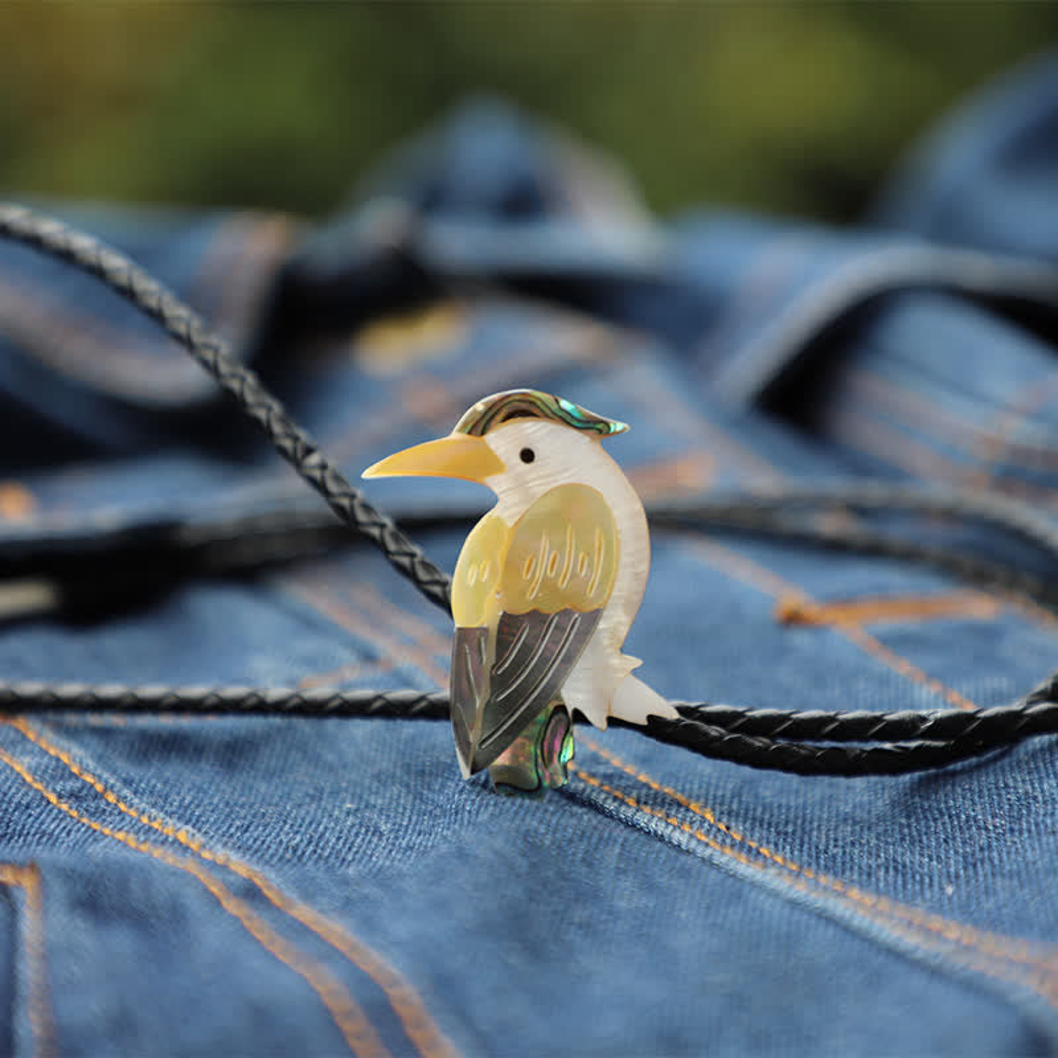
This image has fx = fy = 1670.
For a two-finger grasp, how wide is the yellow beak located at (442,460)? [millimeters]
Around 4 mm
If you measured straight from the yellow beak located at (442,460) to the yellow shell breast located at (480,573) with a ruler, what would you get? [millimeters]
Around 14 mm
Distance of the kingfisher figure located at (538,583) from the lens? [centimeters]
Around 18.4 cm
